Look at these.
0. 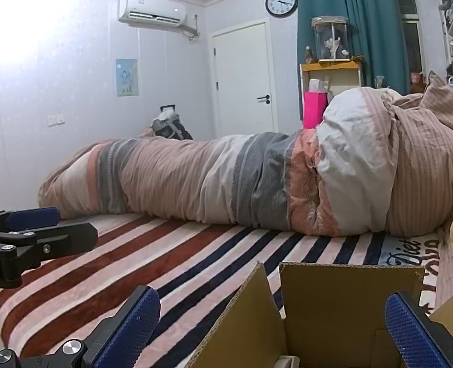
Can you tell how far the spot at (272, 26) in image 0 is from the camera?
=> 2.954m.
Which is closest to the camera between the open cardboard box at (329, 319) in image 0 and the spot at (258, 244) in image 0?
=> The open cardboard box at (329, 319) in image 0.
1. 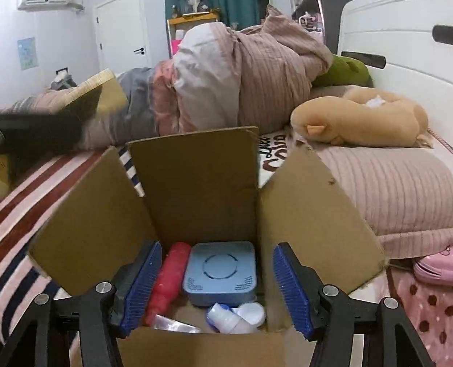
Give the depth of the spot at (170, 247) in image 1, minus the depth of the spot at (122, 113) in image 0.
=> -2.354m.
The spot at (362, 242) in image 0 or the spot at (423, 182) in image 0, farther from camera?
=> The spot at (362, 242) in image 0.
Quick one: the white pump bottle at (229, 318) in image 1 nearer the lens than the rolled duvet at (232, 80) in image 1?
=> Yep.
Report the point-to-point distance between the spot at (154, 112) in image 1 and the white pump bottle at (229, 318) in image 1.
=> 0.566m.
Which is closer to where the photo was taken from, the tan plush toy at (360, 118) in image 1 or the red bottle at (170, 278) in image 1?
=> The red bottle.
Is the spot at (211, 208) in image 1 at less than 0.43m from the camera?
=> Yep.
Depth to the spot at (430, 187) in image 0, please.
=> 0.464m.
